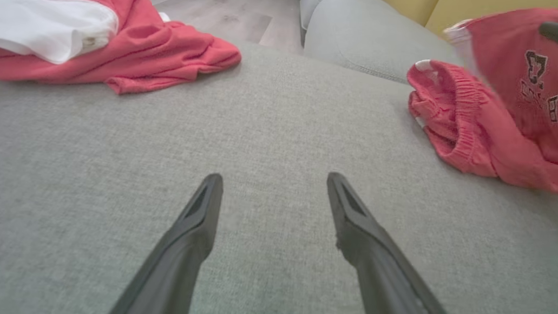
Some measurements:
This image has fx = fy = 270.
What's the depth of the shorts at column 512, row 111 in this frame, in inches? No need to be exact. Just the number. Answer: 10
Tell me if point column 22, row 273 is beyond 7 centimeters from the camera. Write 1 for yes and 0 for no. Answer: 1
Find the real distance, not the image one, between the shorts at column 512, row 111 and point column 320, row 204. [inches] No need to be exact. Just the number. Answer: 8
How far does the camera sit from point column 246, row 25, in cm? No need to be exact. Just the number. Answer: 182
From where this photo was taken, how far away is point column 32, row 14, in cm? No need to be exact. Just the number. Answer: 20
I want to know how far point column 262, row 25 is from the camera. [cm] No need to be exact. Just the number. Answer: 189
